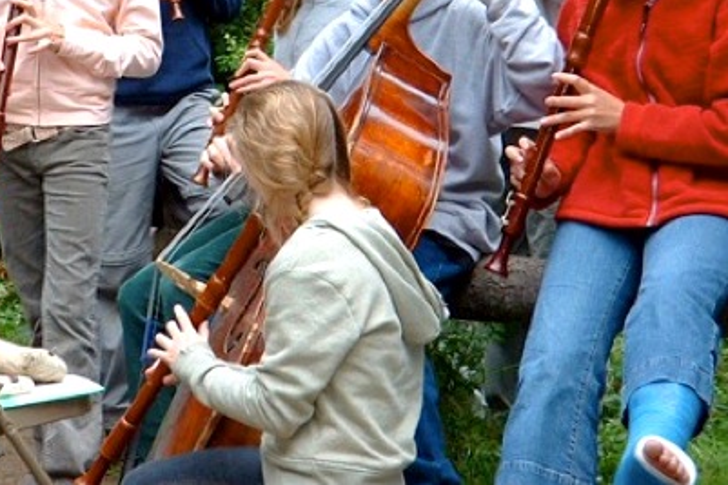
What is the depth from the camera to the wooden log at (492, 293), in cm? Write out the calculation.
Edge pixels: (456, 295), (537, 295)
Physical size parallel to the image plane ≈ 18.2 cm
Size in the image = 537 − 456 = 81 px
Focal length ≈ 2140 px
Distance = focal length × physical size / size in the image = 2140 × 18.2 / 81 = 480.8 cm
